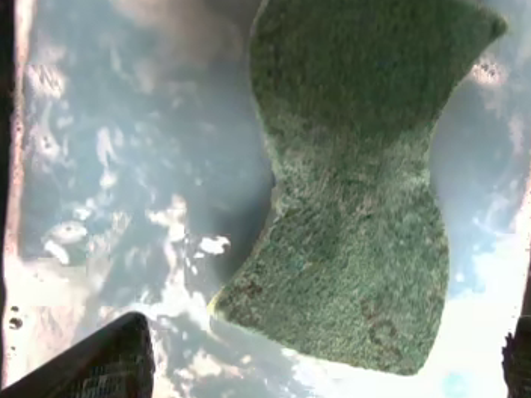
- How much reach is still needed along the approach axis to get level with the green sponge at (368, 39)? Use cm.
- 6.3cm
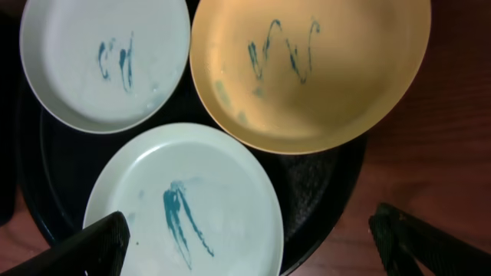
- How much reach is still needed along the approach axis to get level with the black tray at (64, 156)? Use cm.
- 16.9cm
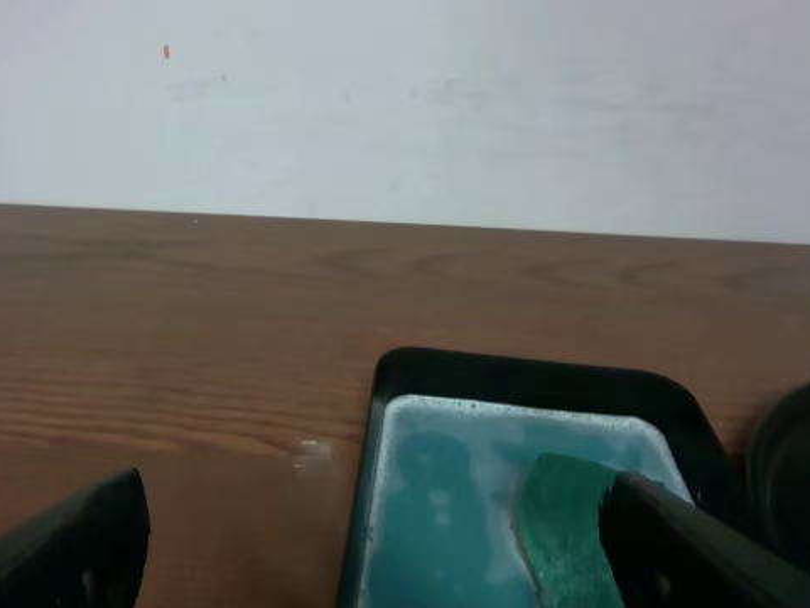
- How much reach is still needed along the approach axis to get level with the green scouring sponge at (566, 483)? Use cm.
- 13.0cm
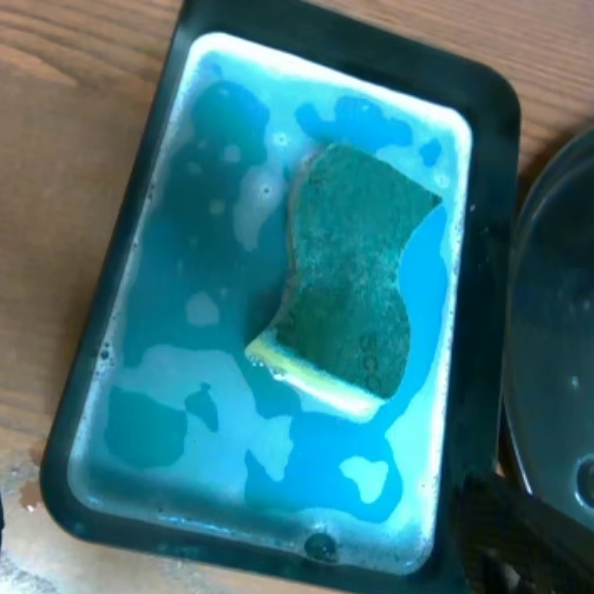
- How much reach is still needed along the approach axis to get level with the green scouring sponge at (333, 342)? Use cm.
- 13.9cm
